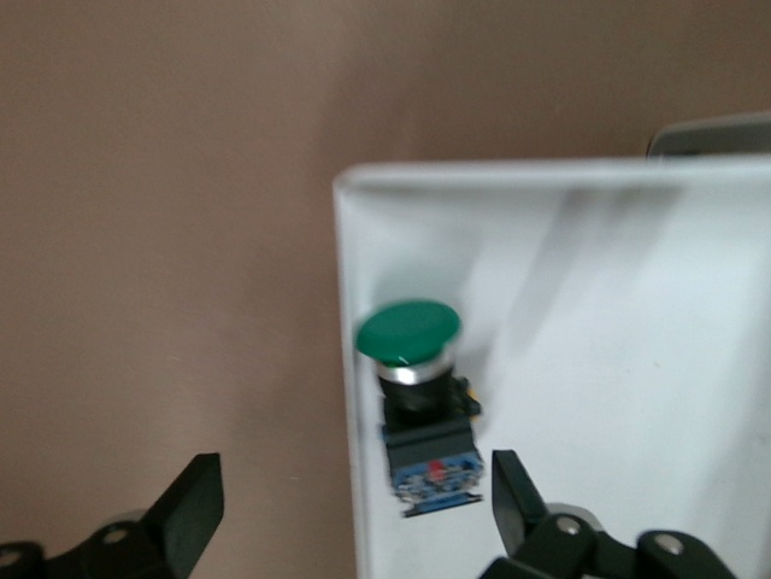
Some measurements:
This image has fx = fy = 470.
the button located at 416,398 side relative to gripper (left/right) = right
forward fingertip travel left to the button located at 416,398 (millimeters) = 31
